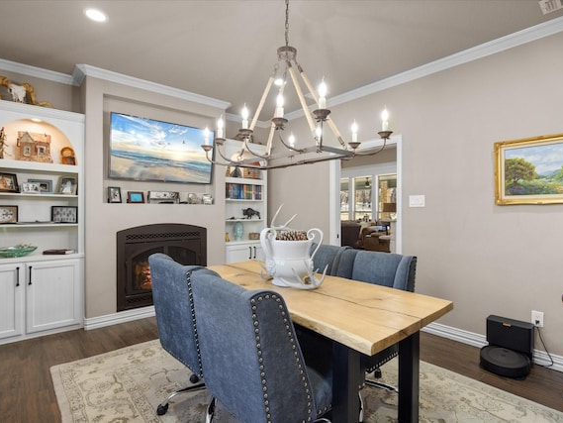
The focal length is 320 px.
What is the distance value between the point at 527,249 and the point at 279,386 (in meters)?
2.48

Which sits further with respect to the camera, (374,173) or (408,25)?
(374,173)

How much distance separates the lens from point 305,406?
125 cm

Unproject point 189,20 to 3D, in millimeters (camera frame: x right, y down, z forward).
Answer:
(-707, -1472, 2484)

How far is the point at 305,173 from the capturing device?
455cm

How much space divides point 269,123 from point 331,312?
4.27m

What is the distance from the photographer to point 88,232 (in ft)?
11.0

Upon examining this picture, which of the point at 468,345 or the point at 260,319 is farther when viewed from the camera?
the point at 468,345

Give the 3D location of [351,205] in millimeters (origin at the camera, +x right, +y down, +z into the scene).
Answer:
(1981, -165, 8900)

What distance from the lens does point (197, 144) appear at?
416 centimetres

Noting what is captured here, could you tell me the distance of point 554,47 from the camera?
95.7 inches

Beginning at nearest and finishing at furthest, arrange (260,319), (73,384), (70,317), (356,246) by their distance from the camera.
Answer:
(260,319), (73,384), (70,317), (356,246)

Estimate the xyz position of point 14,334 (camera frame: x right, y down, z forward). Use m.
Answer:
(-2.46, 1.13, 3.02)

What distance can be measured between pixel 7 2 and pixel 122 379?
280 cm

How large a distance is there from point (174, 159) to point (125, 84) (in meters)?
0.96

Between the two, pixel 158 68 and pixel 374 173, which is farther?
pixel 374 173

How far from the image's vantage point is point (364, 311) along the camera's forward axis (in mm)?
1483

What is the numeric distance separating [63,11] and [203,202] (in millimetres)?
2414

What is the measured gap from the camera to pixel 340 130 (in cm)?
402

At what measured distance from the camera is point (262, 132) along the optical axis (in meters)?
5.30

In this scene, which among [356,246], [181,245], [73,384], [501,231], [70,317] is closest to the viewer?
[73,384]

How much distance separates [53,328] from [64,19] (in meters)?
2.79

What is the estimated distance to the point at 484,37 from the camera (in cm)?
262
